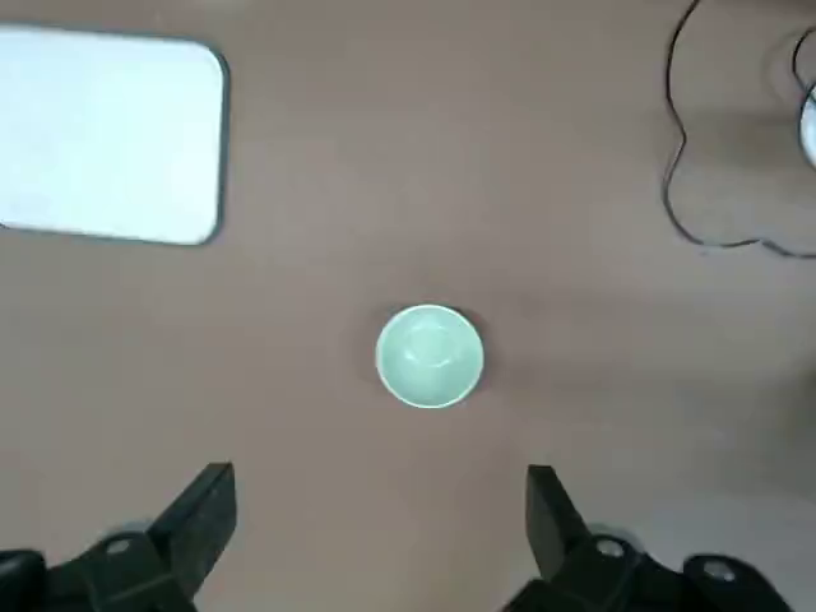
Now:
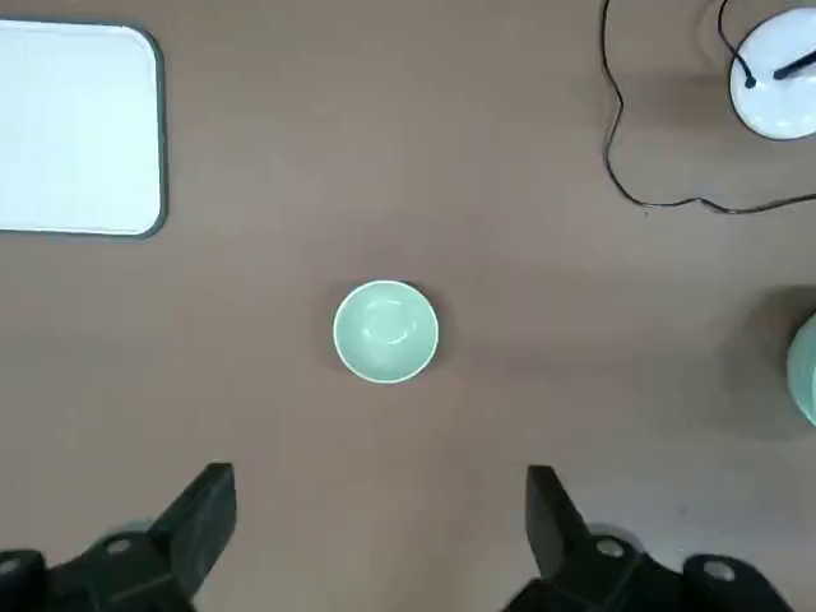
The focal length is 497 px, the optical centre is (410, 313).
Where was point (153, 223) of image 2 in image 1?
[206, 234]
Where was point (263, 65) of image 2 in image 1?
[326, 86]
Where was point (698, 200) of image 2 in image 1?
[759, 242]
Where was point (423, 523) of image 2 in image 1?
[453, 553]
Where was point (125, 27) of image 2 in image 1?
[197, 44]
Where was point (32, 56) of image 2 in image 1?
[109, 70]
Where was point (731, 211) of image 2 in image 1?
[794, 254]
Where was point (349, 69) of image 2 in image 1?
[411, 93]
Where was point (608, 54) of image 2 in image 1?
[672, 91]
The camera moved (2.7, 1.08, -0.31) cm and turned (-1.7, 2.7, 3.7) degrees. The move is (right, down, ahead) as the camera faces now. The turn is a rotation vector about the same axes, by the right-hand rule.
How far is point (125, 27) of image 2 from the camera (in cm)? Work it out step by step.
Same point in image 1: (197, 44)
Lens distortion: small
Without the rotation = (197, 44) rotated by (1.7, -2.7, -3.7) degrees = (147, 34)
Parallax in x = 147 - 125 = 22 px
Pixels from centre = 147 - 410 = -263 px
Depth = (focal length * move right - pixels from centre * move ahead) / parallax = (497 * 2.7 - (-263) * (-0.31)) / 22 = (1341.9 - 81.53) / 22 = 1260.37 / 22 = 57.3 cm
